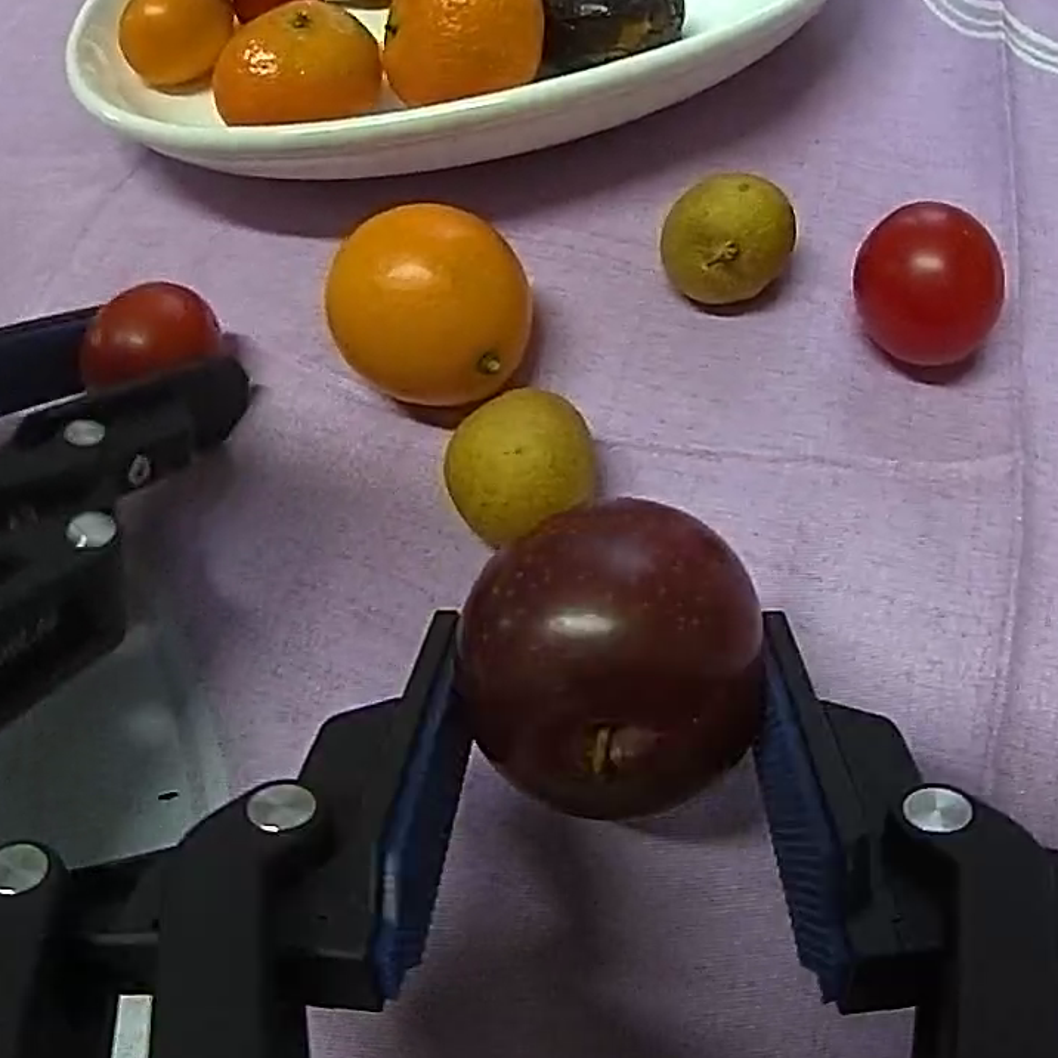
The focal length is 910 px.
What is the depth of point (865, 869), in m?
0.07
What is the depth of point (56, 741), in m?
0.14
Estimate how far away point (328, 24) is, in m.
0.20
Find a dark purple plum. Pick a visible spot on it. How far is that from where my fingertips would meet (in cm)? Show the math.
Where the fingertips would meet: pixel (619, 660), depth ~ 12.9 cm
Dark purple plum: pixel (612, 673), depth ~ 9.4 cm
Ahead = object depth - fingertip depth = 9.4 - 12.9 = -3.5 cm
Right of the fingertips ~ -0.1 cm
Down from the fingertips ~ -0.8 cm
Total distance = sqrt(ahead**2 + right**2 + down**2) = sqrt((-3.5)**2 + (-0.1)**2 + (-0.8)**2) = 3.6 cm
